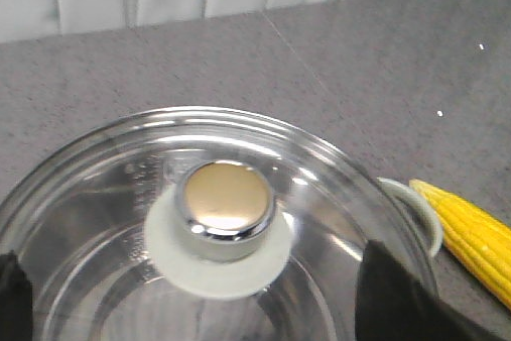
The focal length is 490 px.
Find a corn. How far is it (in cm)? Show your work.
Pixel: (491, 250)
Opposite edges: (462, 261), (500, 222)
Size in pixels = sqrt((500 - 462)**2 + (261 - 222)**2) = 54 px
Actual size ~ 4.5 cm
Depth = focal length * actual size / size in pixels = 490 * 4.5 / 54 = 40.8 cm
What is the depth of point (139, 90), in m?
0.555
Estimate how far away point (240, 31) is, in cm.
65.6
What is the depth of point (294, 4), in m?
0.717
